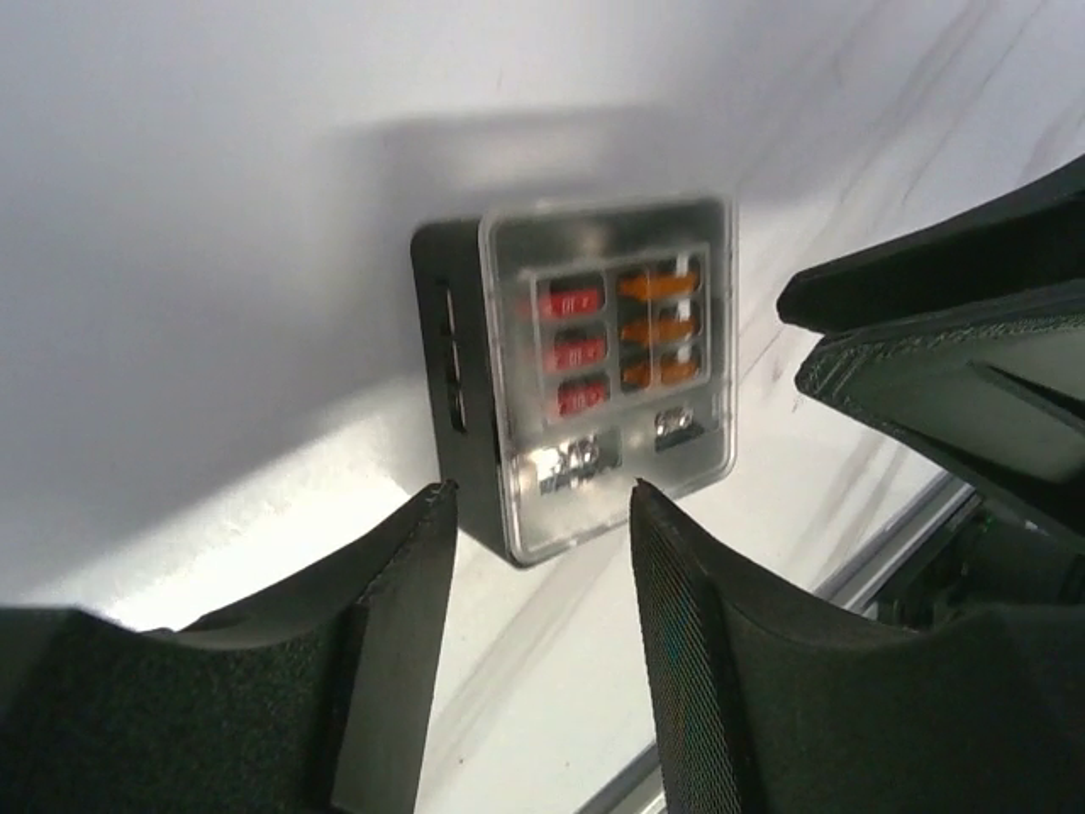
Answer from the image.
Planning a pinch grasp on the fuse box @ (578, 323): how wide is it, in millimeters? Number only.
85
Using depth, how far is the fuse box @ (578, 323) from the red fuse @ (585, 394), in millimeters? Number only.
17
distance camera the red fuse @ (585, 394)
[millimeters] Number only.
160
